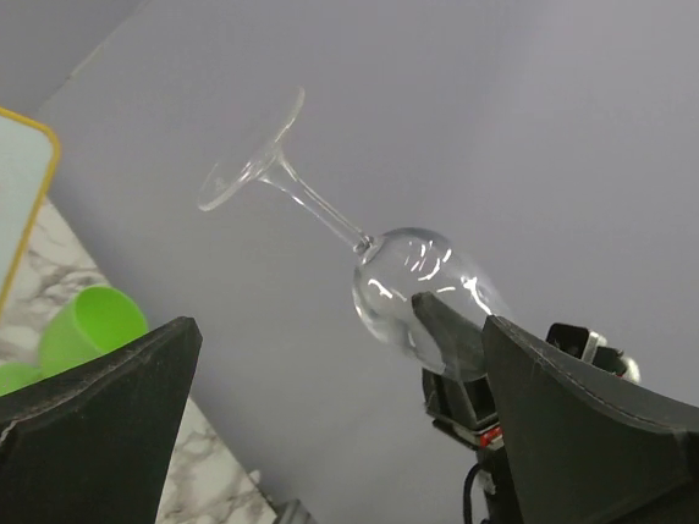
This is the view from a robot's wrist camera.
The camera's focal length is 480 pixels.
Please report the distance between the lens and pixel (247, 362). (in cm) Answer in JSON.
Answer:
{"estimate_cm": 76.5}
distance from camera to pixel (592, 40), in cm? Answer in JSON.
Answer:
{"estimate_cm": 54.1}
please estimate depth for pixel (676, 227)
(in cm) Answer in JSON.
Answer:
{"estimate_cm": 56.5}
I want to know how far pixel (592, 40) is from pixel (247, 362). (in cm) Answer in JSON.
Answer:
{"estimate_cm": 64.5}
how far between pixel (425, 336) and pixel (306, 348)
(in cm) Answer in JSON.
Answer:
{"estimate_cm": 51.2}
Find the distance between pixel (676, 227) and pixel (300, 77). (in cm) Answer in JSON.
Answer:
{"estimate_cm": 51.2}
